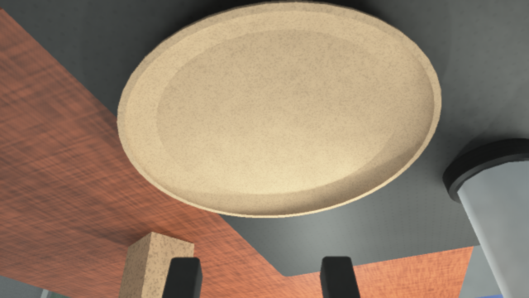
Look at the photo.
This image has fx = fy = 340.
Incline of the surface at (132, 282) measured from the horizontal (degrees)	90
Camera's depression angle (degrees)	38
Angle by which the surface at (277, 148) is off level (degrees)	0
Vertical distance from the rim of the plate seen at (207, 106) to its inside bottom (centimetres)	1.4
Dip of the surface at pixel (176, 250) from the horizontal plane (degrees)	90
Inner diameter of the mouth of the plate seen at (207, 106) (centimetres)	23.0
